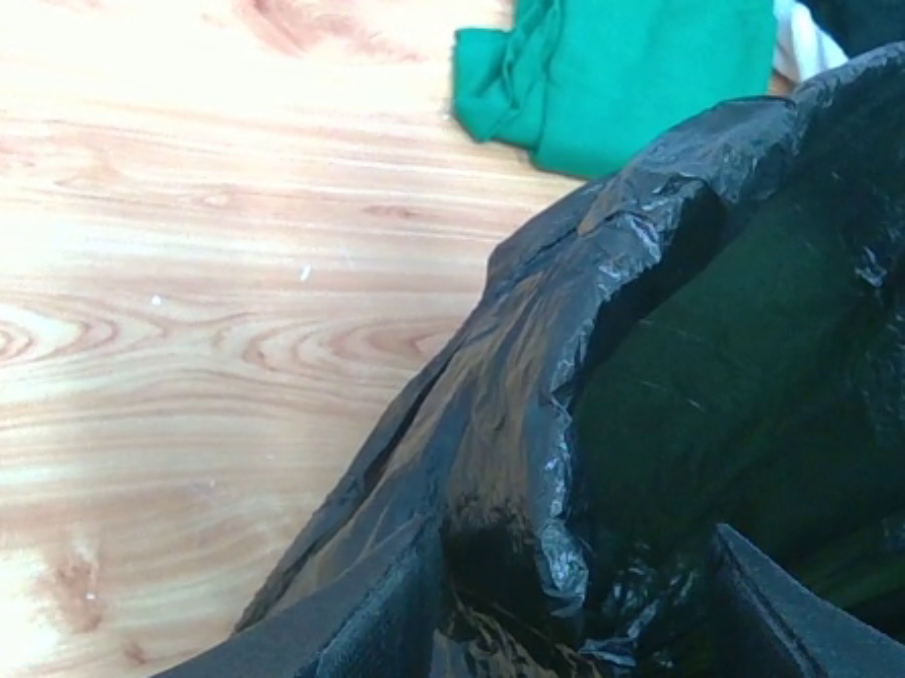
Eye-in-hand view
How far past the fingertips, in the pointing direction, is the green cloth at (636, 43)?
0.399 m

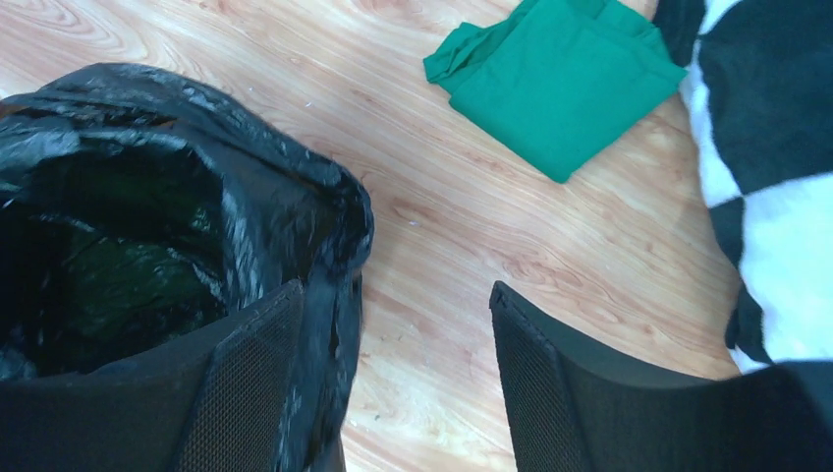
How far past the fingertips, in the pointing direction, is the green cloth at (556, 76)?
0.278 m

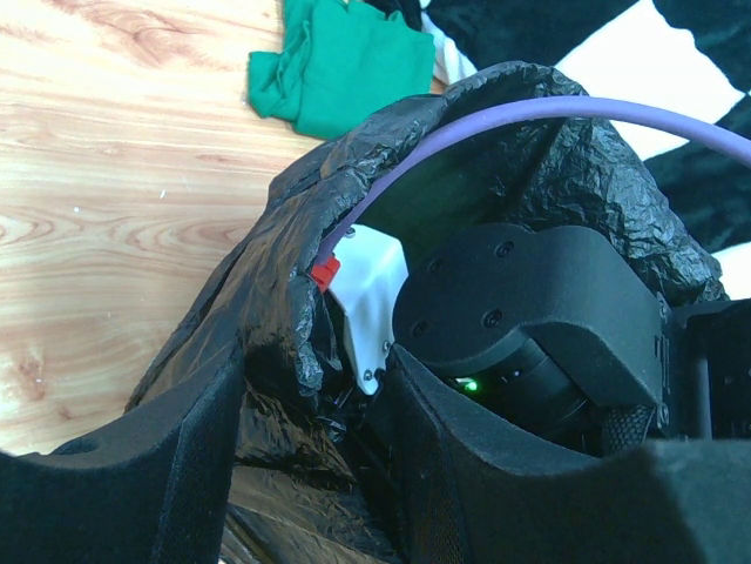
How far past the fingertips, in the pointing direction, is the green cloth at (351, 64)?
0.396 m

